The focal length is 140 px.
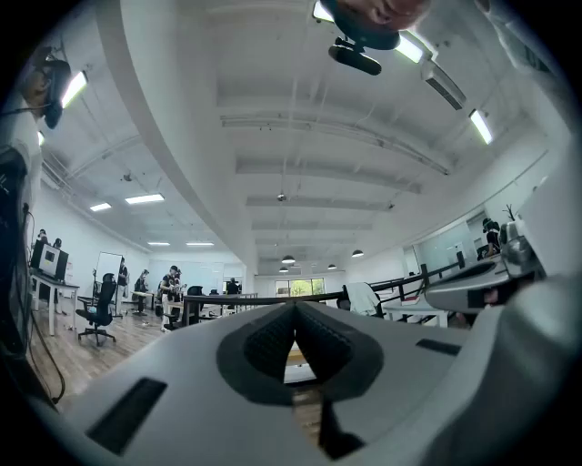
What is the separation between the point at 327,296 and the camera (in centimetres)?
149.4

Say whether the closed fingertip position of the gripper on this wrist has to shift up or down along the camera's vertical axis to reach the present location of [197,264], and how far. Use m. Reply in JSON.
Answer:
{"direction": "down", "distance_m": 1.153}

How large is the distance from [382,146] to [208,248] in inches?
246.48

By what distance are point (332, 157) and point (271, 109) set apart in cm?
157.8

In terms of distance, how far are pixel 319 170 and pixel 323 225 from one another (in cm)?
268.8

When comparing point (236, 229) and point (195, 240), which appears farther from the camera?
point (195, 240)

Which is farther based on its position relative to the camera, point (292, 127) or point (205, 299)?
point (292, 127)

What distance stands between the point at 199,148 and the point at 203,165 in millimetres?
221

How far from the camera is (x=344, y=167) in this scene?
286.1 centimetres

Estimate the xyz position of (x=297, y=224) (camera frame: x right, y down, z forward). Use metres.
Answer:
(0.307, -0.358, 5.263)

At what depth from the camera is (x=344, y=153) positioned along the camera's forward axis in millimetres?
2469

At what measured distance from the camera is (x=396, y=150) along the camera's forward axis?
6.717ft

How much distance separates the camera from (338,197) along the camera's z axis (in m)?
3.923

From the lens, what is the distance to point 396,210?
4.455 metres

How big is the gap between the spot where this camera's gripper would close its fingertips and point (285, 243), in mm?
5636

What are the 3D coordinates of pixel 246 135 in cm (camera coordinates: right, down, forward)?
(-75.4, -173.2, 204.9)

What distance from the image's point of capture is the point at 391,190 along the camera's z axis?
351.3 centimetres

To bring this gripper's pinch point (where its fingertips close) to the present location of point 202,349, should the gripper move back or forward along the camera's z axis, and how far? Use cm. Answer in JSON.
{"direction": "back", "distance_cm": 6.7}

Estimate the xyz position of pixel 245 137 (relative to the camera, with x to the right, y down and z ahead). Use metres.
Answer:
(-0.785, -1.716, 2.103)

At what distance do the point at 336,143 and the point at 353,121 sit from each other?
1.923 feet

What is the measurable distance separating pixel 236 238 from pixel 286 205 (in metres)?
1.721

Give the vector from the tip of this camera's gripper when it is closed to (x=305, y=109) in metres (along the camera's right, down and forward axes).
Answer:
(0.208, -1.817, 1.441)

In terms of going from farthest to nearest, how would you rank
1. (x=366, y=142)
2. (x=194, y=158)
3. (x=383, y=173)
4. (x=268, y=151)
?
(x=383, y=173) → (x=268, y=151) → (x=366, y=142) → (x=194, y=158)

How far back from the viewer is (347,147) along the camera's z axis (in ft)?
7.648

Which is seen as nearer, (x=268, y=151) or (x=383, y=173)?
(x=268, y=151)

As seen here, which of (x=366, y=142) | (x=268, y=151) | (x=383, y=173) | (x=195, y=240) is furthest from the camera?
(x=195, y=240)

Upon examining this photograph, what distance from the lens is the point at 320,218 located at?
499.6cm
